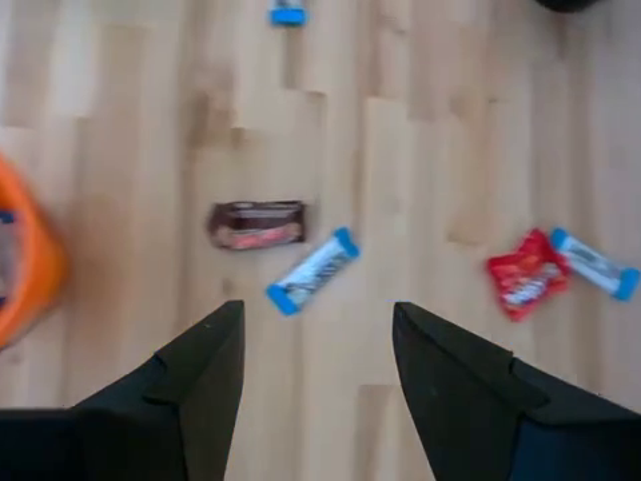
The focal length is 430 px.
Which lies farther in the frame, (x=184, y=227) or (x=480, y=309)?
(x=480, y=309)

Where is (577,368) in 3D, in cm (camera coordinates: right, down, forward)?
(25.8, 12.9, 45.8)

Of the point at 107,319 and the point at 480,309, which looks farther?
the point at 480,309

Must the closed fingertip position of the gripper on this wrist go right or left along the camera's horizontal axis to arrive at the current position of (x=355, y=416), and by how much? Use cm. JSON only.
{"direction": "right", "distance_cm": 3.3}

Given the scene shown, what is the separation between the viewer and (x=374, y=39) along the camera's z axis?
45.2 centimetres

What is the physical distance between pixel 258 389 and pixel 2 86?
0.373 m

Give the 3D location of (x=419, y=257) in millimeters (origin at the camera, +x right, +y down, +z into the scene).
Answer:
(97, 17, 438)

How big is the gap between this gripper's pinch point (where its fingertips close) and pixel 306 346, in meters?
0.310

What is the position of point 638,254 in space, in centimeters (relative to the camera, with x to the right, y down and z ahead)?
(33.3, 1.5, 48.3)

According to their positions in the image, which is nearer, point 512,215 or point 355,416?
point 355,416

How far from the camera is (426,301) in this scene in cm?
43.5

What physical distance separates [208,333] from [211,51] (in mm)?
403

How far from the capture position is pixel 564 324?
46.0 centimetres

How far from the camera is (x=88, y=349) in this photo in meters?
0.373

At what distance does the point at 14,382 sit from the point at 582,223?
1.889 ft

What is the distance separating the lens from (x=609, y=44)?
1.645ft

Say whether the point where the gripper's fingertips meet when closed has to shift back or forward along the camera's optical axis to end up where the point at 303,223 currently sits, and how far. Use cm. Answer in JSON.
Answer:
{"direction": "forward", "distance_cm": 29.6}

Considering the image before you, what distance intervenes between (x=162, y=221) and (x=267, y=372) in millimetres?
173

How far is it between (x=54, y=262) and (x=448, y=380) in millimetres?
312

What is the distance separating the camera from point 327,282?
1.371 ft

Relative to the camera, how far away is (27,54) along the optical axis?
386 millimetres

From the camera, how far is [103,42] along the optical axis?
0.401 meters

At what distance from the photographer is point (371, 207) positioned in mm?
434

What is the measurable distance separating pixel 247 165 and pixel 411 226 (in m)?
0.173

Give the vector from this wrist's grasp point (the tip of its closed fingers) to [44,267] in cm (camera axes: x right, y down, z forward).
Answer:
(-18.5, -0.2, 16.4)
